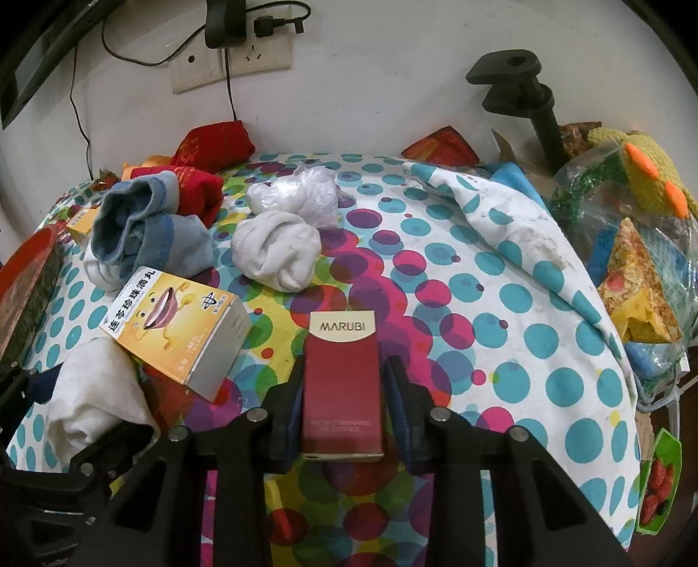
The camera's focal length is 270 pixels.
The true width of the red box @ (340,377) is 0.026 m.
